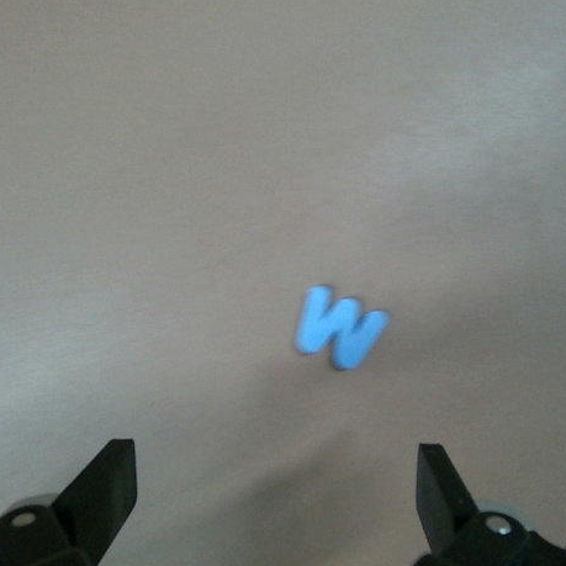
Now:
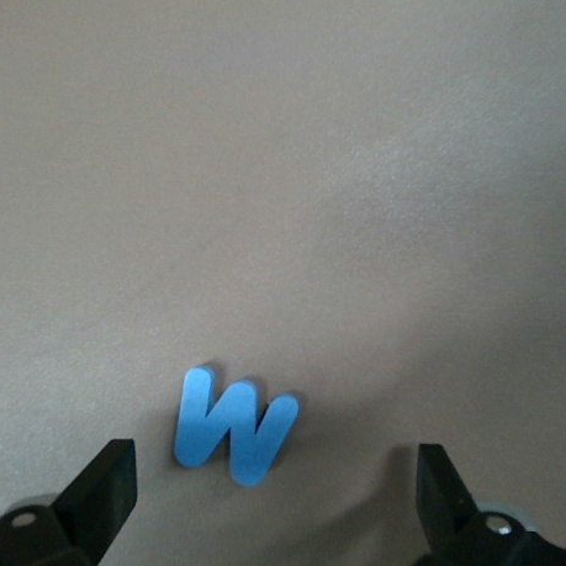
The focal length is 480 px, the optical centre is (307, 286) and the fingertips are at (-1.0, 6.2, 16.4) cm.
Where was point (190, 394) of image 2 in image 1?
[311, 303]
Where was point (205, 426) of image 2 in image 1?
[320, 325]
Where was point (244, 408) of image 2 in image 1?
[348, 316]
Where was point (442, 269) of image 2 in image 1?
[491, 234]
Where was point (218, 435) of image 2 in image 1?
[329, 332]
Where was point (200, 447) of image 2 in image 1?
[315, 339]
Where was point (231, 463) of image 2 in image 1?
[336, 351]
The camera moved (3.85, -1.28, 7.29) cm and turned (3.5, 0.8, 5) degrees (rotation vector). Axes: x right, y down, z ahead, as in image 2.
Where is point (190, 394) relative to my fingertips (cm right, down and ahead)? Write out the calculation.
Same point in image 1: (311, 303)
Lens distortion: small
Corrected for the turn = (311, 303) rotated by (-3.5, -0.8, -5) degrees = (307, 332)
Shift in x = 307 - 190 = 117 px
Pixels from centre = 307 - 307 = 0 px
Depth = (focal length * move right - pixels from centre * move ahead) / shift = (480 * 3.85 - 0 * 7.29) / 117 = (1848 - 0) / 117 = 1848 / 117 = 15.8 cm
Right of the camera = (x - centre x) * depth / focal length = (190 - 307) * 15.8 / 480 = -3.9 cm
Down from the camera = (y - centre y) * depth / focal length = (394 - 286) * 15.8 / 480 = 3.6 cm
Offset = (right, down, depth) - fingertips = (-3.9, 3.6, 15.8) - (-1.0, 6.2, 16.4) = (-2.9, -2.6, -0.6) cm
Is that point where the fingertips would close? no
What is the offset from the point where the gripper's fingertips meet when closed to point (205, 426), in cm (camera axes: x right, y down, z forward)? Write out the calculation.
Same point in image 1: (320, 325)
Lens distortion: small
Corrected for the turn = (320, 325) rotated by (-3.5, -0.8, -5) degrees = (318, 354)
Shift in x = 318 - 205 = 113 px
Pixels from centre = 318 - 307 = 11 px
Depth = (focal length * move right - pixels from centre * move ahead) / shift = (480 * 3.85 - 11 * 7.29) / 113 = (1848 - 80.19) / 113 = 1767.81 / 113 = 15.6 cm
Right of the camera = (x - centre x) * depth / focal length = (205 - 307) * 15.6 / 480 = -3.3 cm
Down from the camera = (y - centre y) * depth / focal length = (426 - 286) * 15.6 / 480 = 4.5 cm
Offset = (right, down, depth) - fingertips = (-3.3, 4.5, 15.6) - (-1.0, 6.2, 16.4) = (-2.3, -1.7, -0.8) cm
Is that point where the fingertips would close? maybe
